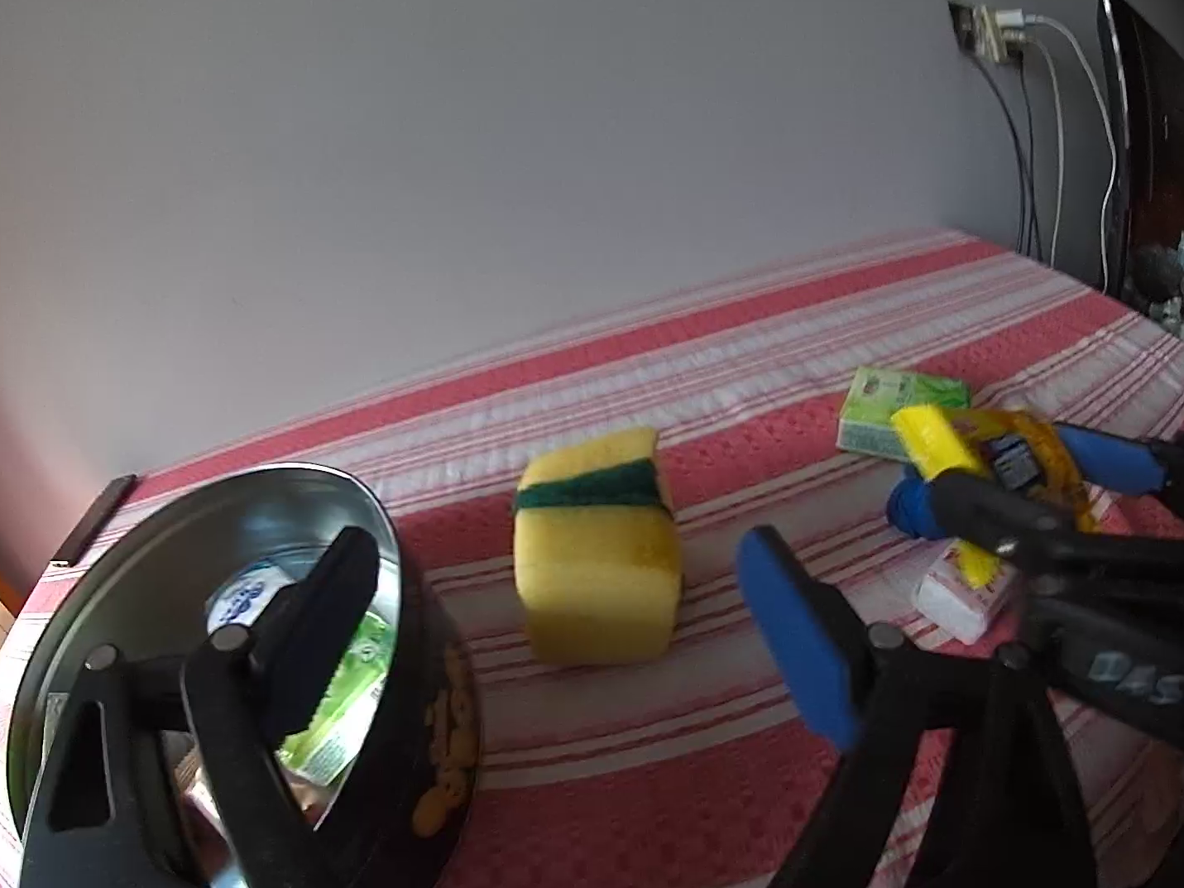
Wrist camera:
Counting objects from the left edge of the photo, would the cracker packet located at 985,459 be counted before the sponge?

no

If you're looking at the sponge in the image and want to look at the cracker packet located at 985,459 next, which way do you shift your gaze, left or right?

right

